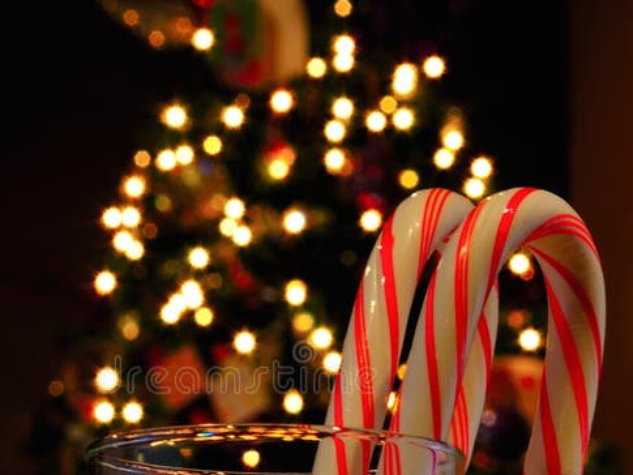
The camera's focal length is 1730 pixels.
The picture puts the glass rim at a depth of 32.1 centimetres.
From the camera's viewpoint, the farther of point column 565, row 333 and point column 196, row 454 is point column 565, row 333.
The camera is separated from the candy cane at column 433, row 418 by 34.1 centimetres.
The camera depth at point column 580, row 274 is 38.3 centimetres.
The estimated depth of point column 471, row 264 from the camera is 35.8 centimetres.
